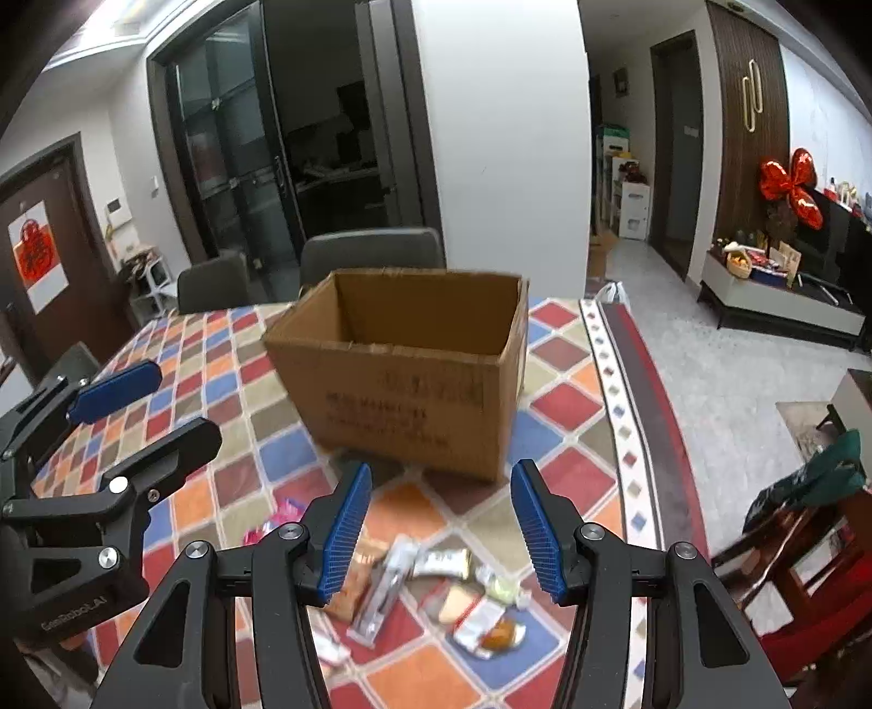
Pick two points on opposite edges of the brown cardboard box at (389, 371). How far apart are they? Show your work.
True size ~ 20.1 cm
Edge pixels: (373, 452), (410, 269)
Size in pixels = sqrt((410 - 373)**2 + (452 - 269)**2) = 187 px
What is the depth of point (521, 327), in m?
0.277
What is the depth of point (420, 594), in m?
0.239
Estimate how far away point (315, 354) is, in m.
0.268
